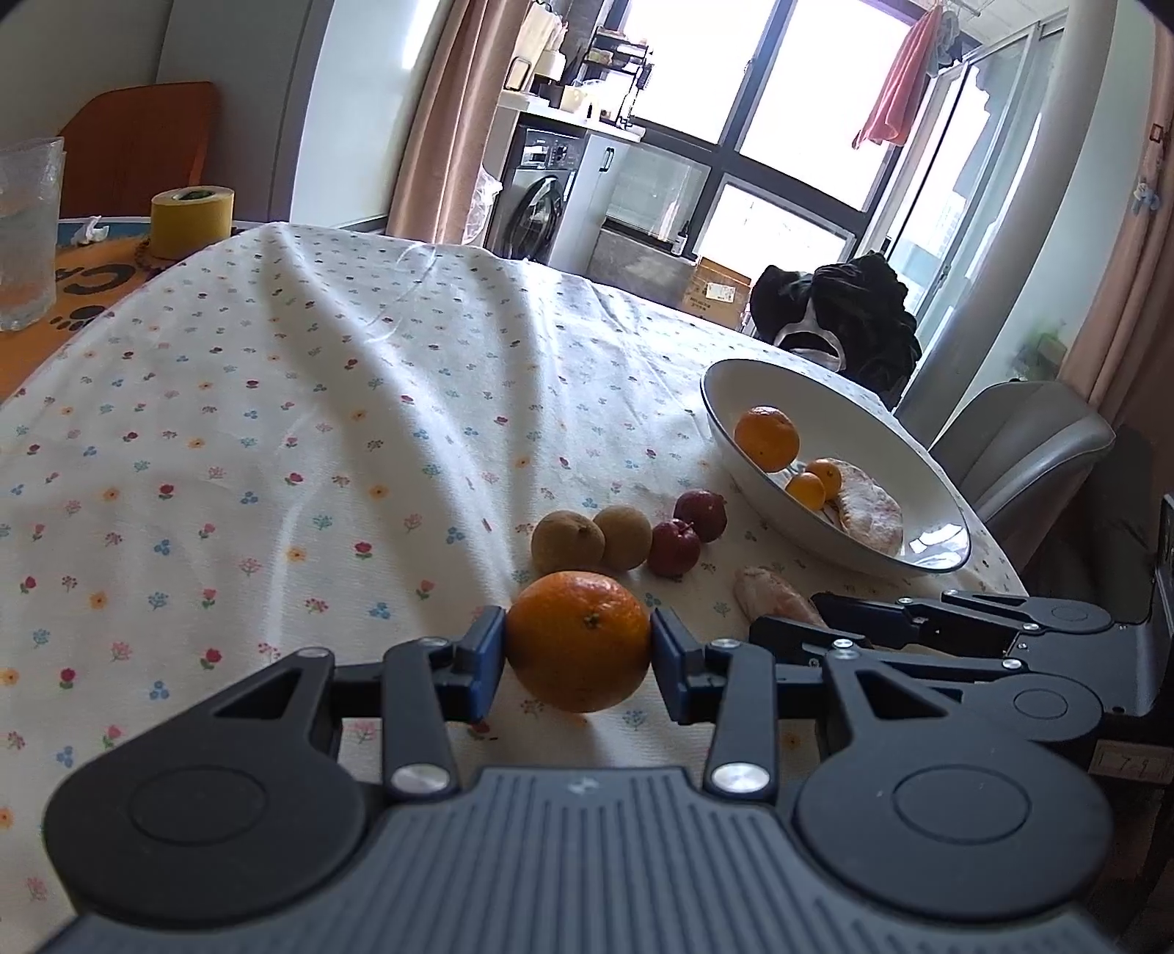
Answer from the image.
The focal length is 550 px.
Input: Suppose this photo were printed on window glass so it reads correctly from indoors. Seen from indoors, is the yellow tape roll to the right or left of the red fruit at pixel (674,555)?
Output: left
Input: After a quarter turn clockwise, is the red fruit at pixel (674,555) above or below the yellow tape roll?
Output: below
